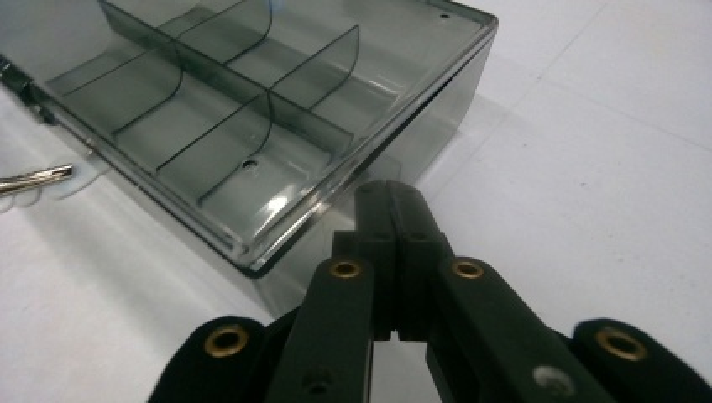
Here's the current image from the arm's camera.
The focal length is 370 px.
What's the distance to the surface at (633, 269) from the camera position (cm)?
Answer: That's 12.7 cm.
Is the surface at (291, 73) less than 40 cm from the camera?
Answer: yes
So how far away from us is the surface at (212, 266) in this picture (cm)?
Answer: I'd estimate 12.6 cm.
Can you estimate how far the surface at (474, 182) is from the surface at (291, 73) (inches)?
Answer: 4.2 in
